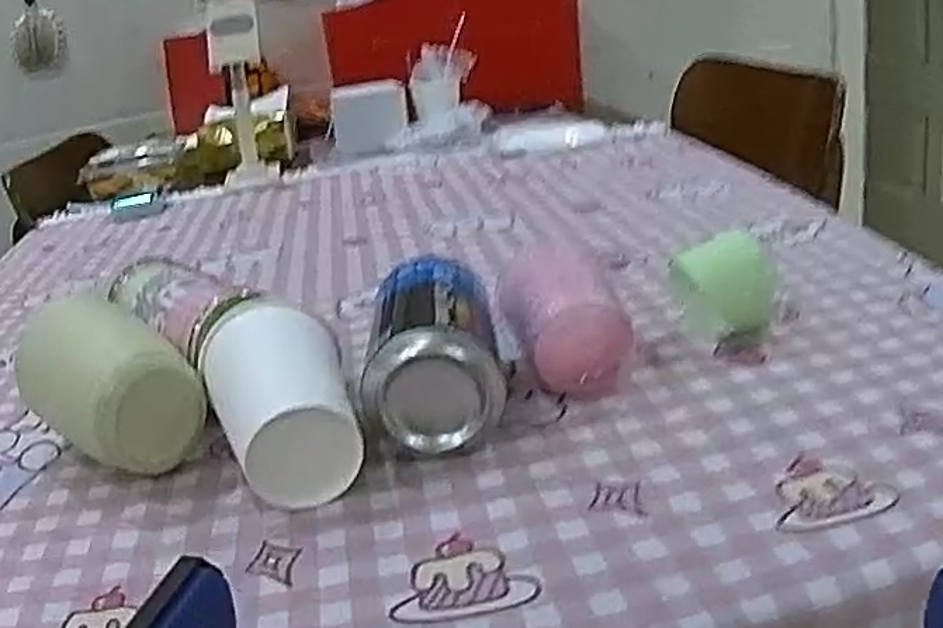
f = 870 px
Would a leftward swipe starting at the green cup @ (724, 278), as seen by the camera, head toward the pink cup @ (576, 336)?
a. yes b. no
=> a
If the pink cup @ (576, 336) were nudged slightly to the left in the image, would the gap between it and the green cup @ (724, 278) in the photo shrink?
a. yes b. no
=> b
